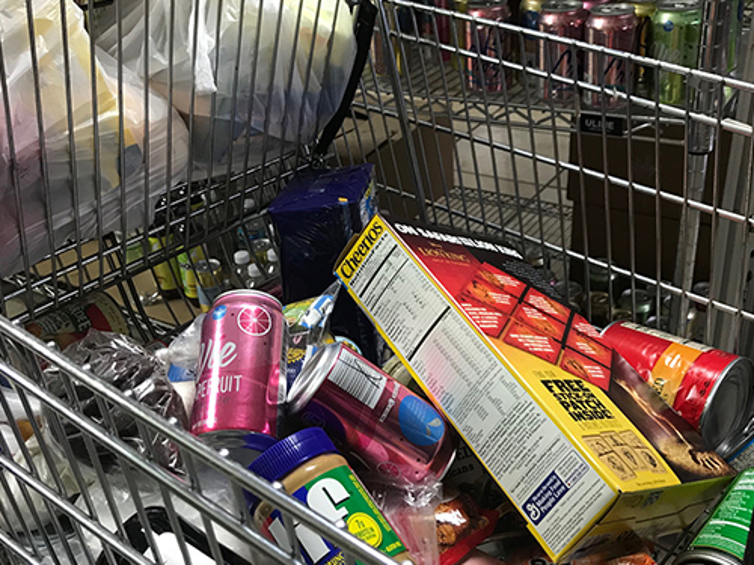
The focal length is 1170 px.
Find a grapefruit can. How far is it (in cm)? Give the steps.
Pixel: (240, 366)
Endpoints: (231, 434), (251, 291)
Span in the image = sqrt((251 - 231)**2 + (434 - 291)**2) = 144 px
Physical span ~ 10.6 cm
Depth = focal length * physical span / span in the image = 1170 * 10.6 / 144 = 86.1 cm
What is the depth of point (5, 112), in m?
0.834
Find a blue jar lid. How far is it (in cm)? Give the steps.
Pixel: (288, 457)
Endpoints: (245, 491), (324, 433)
Span in the image = sqrt((324 - 245)**2 + (491 - 433)**2) = 98 px
Physical span ~ 6.6 cm
Depth = focal length * physical span / span in the image = 1170 * 6.6 / 98 = 78.8 cm
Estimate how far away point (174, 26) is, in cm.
93.1
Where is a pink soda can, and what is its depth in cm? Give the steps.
Pixel: (373, 416)
Endpoints: (303, 369), (448, 466)
Span in the image = sqrt((448 - 303)**2 + (466 - 369)**2) = 174 px
Physical span ~ 12.9 cm
Depth = focal length * physical span / span in the image = 1170 * 12.9 / 174 = 86.7 cm
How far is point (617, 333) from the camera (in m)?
0.997
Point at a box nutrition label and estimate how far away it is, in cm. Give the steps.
Pixel: (477, 392)
Endpoints: (356, 244), (585, 525)
Span in the image = sqrt((585 - 356)**2 + (525 - 244)**2) = 362 px
Physical span ~ 25.9 cm
Depth = focal length * physical span / span in the image = 1170 * 25.9 / 362 = 83.7 cm
